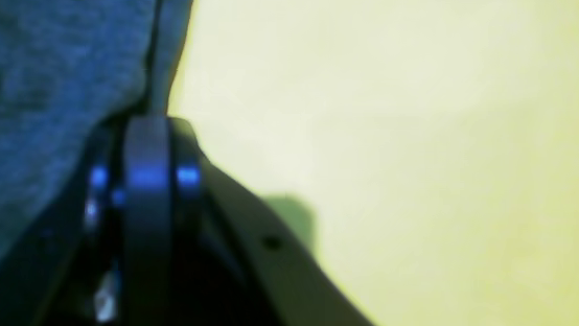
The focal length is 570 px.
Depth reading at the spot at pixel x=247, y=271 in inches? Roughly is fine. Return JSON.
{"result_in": 3}
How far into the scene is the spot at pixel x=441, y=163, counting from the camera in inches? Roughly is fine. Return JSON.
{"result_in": 5}
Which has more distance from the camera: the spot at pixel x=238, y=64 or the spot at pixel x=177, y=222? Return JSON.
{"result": "spot at pixel x=238, y=64"}
